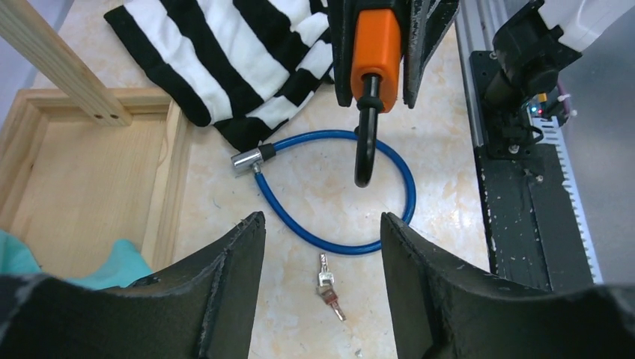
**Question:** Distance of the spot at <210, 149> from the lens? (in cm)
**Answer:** Roughly 47.5 centimeters.

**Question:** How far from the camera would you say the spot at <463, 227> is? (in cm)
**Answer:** Close to 42.8 centimeters.

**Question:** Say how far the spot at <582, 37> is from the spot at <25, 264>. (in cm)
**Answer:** About 69.7 centimeters, straight-line.

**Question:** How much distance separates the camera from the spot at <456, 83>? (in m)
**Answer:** Maybe 0.522 meters.

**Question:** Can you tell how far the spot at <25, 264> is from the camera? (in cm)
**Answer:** I'd say 39.3 centimeters.

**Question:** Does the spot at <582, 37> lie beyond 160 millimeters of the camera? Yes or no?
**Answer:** yes

